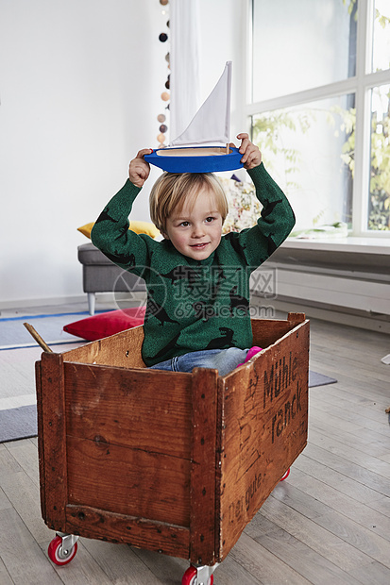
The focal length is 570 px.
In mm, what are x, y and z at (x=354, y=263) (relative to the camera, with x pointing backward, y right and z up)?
(-3242, 902, 163)

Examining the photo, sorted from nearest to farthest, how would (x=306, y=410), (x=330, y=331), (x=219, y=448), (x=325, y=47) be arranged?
(x=219, y=448), (x=306, y=410), (x=330, y=331), (x=325, y=47)

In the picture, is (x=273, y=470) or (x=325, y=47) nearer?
(x=273, y=470)

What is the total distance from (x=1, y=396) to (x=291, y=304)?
2358 mm

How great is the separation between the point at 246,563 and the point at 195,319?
1.67 ft

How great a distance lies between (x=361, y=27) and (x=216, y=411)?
3.39 metres

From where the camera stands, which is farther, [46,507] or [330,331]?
[330,331]

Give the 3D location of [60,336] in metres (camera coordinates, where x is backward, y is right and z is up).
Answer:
(-3.09, -0.72, -0.24)

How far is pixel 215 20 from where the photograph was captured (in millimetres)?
4664

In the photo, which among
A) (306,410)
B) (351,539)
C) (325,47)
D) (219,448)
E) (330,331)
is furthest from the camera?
(325,47)

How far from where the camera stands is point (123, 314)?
2877 millimetres

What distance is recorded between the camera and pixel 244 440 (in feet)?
3.22

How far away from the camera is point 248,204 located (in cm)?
393

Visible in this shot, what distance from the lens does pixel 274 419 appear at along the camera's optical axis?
1.15 metres

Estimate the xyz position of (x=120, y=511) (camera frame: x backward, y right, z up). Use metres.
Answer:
(-0.99, -0.13, -0.38)

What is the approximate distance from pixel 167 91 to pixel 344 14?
57.8 inches

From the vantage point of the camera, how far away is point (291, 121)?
4.33 metres

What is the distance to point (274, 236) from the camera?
1319mm

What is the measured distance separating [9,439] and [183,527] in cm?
88

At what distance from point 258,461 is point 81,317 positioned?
278 cm

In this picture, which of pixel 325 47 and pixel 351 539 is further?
pixel 325 47

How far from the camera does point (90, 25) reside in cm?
427

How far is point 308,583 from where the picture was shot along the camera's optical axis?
100cm
